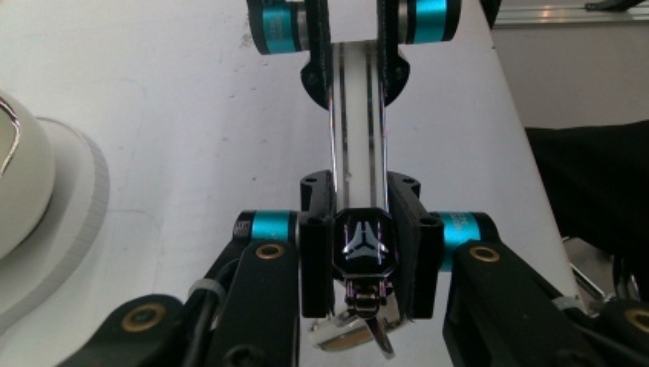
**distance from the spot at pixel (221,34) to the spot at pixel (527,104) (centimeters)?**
They're about 97.1 cm apart.

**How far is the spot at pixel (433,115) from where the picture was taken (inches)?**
Its depth is about 10.0 in.

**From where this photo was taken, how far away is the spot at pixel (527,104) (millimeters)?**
980 mm.

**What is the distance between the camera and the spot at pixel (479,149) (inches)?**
9.4 in.

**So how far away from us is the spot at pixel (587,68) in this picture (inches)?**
39.8 in or so.

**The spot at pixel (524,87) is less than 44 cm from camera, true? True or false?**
False

